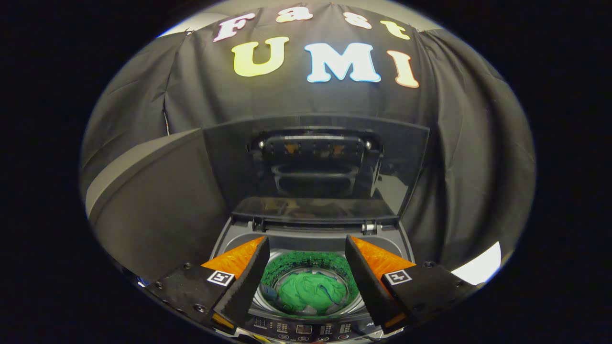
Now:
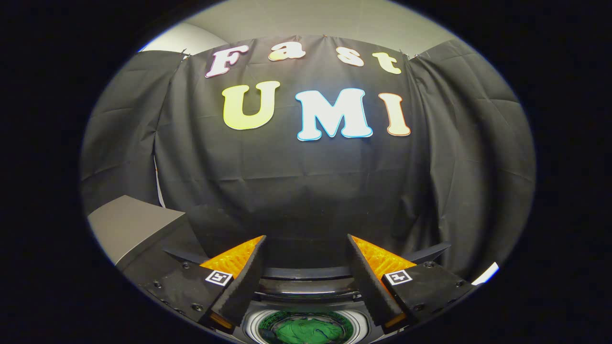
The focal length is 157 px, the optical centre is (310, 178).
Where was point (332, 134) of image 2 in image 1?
[341, 77]
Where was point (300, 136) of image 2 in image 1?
[310, 78]
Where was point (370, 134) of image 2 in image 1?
[378, 79]
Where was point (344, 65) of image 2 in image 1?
[352, 26]
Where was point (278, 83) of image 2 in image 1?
[287, 38]
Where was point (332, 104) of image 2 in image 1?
[340, 53]
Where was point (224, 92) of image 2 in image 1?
[233, 49]
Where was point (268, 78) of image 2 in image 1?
[277, 35]
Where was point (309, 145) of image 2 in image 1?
[318, 86]
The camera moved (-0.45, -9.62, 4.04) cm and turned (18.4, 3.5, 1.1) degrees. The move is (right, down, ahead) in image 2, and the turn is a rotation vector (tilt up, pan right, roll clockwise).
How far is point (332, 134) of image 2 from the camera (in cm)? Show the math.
In image 1: (341, 77)
Lens distortion: too large to triangulate
Depth by eye ~ 70.5 cm
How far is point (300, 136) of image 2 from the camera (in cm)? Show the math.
In image 1: (310, 78)
Lens distortion: too large to triangulate
Depth by eye ~ 71.2 cm
